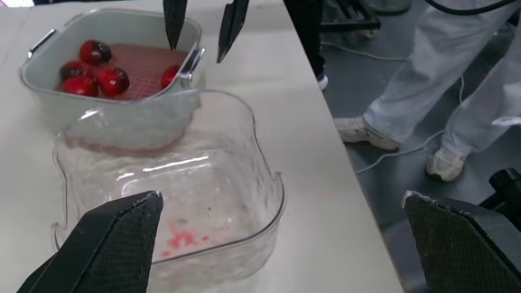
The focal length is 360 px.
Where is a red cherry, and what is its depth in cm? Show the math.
Pixel: (94, 51)
Edge pixels: (79, 52), (110, 52)
Span in pixels = 110 - 79 = 31 px
True span ~ 3.1 cm
Distance = focal length * true span / span in pixels = 360 * 3.1 / 31 = 36.0 cm
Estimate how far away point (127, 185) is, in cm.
32.5
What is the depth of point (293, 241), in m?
0.294
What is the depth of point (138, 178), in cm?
33.0
